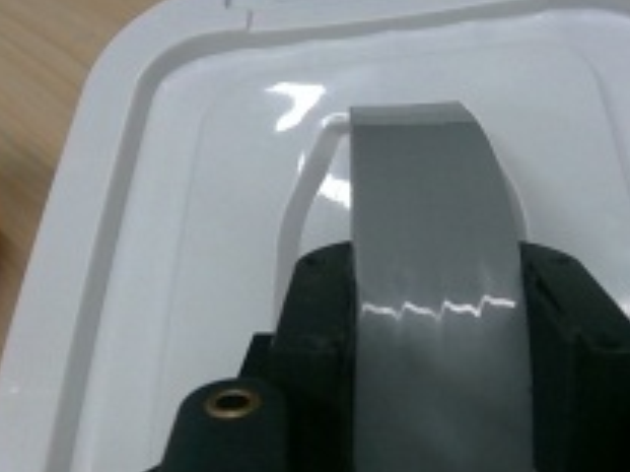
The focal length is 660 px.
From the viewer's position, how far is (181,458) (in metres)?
0.062

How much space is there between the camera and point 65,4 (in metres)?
0.428

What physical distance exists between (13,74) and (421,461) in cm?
39.4

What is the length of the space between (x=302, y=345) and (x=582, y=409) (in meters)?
0.032

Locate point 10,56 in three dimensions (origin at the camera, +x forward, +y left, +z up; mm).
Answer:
(414, 180, 107)

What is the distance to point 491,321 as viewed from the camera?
8.6 centimetres

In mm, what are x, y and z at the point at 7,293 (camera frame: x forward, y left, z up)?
(324, 144, -27)

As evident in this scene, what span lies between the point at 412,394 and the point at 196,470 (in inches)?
1.30

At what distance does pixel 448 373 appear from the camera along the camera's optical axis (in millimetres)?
84

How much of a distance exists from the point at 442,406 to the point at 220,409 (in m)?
0.029

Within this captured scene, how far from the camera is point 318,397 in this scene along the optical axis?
75 millimetres

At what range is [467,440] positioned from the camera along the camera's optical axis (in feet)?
0.269

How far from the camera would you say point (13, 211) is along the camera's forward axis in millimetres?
350

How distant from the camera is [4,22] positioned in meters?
0.432

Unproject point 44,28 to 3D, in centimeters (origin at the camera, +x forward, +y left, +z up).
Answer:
(42.0, 16.3, 12.6)

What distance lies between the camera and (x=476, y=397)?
3.27 inches
